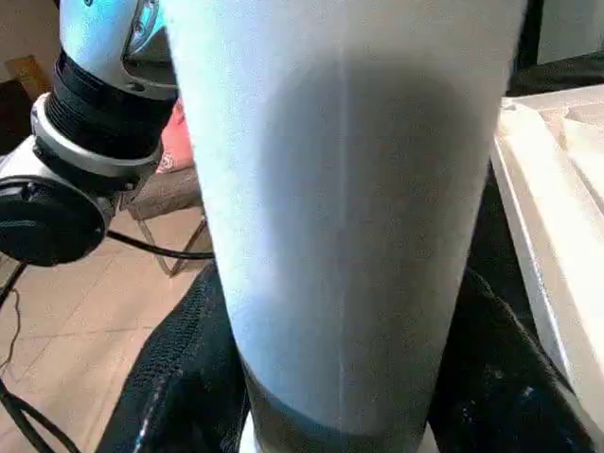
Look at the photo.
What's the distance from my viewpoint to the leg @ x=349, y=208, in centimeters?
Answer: Around 4.7 cm.
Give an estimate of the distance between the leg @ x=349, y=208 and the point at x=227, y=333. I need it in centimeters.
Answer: Around 3.8 cm.
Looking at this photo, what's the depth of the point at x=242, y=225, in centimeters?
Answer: Around 5.3 cm.
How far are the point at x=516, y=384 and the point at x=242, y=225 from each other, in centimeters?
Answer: Around 5.1 cm.
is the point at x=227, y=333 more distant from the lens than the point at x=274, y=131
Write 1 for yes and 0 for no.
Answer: 1
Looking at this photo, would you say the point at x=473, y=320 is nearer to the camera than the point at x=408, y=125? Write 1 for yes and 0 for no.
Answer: 0
